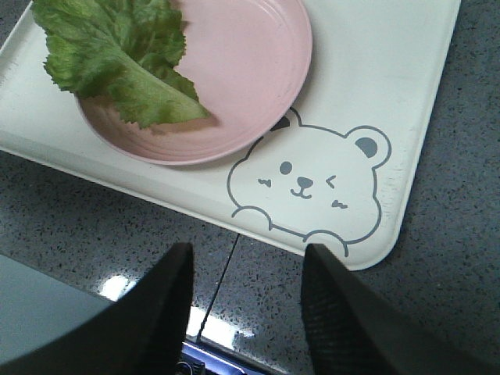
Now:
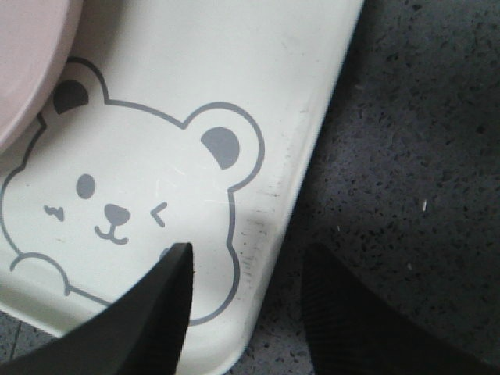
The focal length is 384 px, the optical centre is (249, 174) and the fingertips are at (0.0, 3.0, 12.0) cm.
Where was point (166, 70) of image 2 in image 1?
[334, 111]
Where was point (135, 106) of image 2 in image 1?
[316, 127]
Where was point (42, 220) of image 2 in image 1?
[256, 187]
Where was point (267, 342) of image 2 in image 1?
[399, 254]
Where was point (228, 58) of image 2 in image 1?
[368, 106]
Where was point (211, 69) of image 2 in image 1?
[359, 110]
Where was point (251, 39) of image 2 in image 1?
[380, 97]
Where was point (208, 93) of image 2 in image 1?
[358, 121]
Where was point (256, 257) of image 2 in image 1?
[391, 202]
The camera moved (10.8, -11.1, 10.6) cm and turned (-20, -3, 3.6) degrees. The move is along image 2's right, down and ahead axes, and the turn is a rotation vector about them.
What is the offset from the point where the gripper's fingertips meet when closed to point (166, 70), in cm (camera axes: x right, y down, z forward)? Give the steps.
Match in image 1: (334, 111)
Lens distortion: small
Corrected for the turn = (334, 111) rotated by (20, 3, -3.6) degrees = (359, -51)
Disparity in x = 359 - 166 = 193 px
Pixels from centre = 359 - 249 = 110 px
Depth = (focal length * move right - pixels from centre * move ahead) / disparity = (384 * 10.8 - 110 * 10.6) / 193 = (4147.2 - 1166) / 193 = 2981.2 / 193 = 15.4 cm
Right of the camera = (x - centre x) * depth / focal length = (166 - 249) * 15.4 / 384 = -3.3 cm
Down from the camera = (y - centre y) * depth / focal length = (70 - 174) * 15.4 / 384 = -4.2 cm
Offset = (right, down, depth) - fingertips = (-3.3, -4.2, 15.4) - (0.0, 3.0, 12.0) = (-3.3, -7.2, 3.4) cm
Would closing now pinch that exact spot? no
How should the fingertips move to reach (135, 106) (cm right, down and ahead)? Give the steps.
Match in image 1: (316, 127)
Lens distortion: small
Corrected for the turn = (316, 127) rotated by (20, 3, -3.6) degrees = (338, -29)
Disparity in x = 338 - 135 = 203 px
Pixels from centre = 338 - 249 = 89 px
Depth = (focal length * move right - pixels from centre * move ahead) / disparity = (384 * 10.8 - 89 * 10.6) / 203 = (4147.2 - 943.4) / 203 = 3203.8 / 203 = 15.8 cm
Right of the camera = (x - centre x) * depth / focal length = (135 - 249) * 15.8 / 384 = -4.7 cm
Down from the camera = (y - centre y) * depth / focal length = (106 - 174) * 15.8 / 384 = -2.8 cm
Offset = (right, down, depth) - fingertips = (-4.7, -2.8, 15.8) - (0.0, 3.0, 12.0) = (-4.7, -5.8, 3.8) cm
Would closing now pinch that exact spot? no
